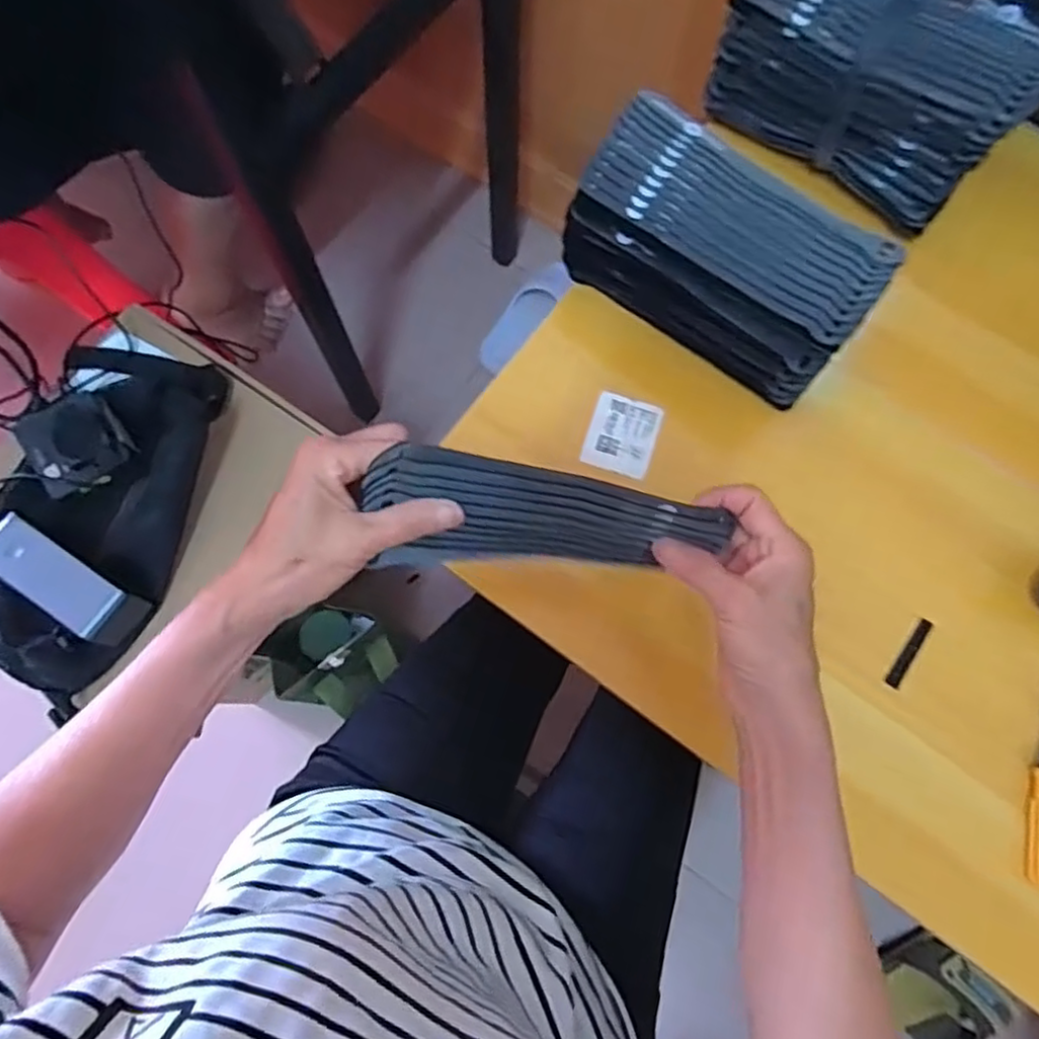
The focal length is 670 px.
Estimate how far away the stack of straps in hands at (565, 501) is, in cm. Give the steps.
Endpoints: (358, 510), (725, 510)
Real size ≈ 19.7 cm
Size in pixels = 725 - 358 = 367 px
Distance = focal length × real size / size in pixels = 670 × 19.7 / 367 = 36.0 cm
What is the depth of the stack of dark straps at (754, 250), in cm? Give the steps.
Endpoints: (587, 167), (853, 334)
Real size ≈ 21.6 cm
Size in pixels = √((853 - 587)² + (334 - 167)²) = 314 px
Distance = focal length × real size / size in pixels = 670 × 21.6 / 314 = 46.1 cm
